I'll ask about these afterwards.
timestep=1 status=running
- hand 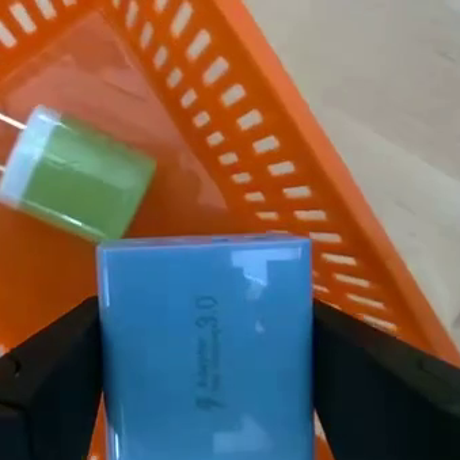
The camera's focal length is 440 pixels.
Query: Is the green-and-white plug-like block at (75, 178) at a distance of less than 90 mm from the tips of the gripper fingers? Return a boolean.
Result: True
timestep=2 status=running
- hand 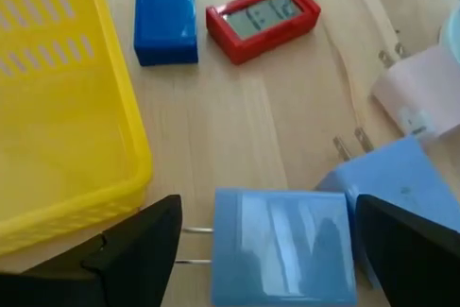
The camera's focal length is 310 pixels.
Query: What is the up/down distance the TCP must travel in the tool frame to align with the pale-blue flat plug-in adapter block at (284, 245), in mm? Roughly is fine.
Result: down: 19
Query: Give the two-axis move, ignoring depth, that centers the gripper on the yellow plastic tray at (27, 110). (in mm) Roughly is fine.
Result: left: 128; up: 21
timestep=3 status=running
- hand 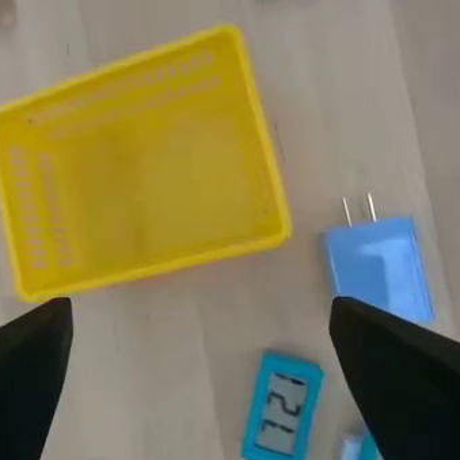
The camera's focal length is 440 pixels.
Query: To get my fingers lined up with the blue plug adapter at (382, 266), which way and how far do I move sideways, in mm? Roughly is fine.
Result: right: 100
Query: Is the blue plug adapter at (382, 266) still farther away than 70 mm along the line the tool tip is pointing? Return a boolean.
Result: True
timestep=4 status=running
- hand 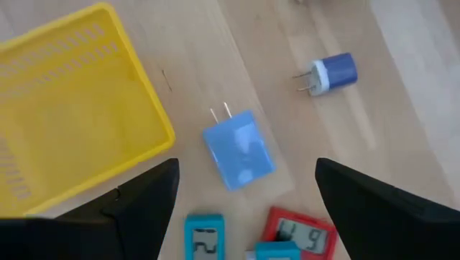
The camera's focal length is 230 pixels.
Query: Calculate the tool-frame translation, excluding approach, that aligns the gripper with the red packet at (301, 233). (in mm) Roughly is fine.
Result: right: 54; down: 105
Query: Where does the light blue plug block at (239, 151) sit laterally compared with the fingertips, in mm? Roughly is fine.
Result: left: 3
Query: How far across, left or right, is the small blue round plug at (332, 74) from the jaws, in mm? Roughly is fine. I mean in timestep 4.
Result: right: 77
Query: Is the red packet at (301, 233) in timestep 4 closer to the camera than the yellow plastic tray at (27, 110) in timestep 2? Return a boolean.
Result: False
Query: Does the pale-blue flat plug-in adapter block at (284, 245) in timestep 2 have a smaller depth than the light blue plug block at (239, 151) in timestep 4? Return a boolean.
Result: True
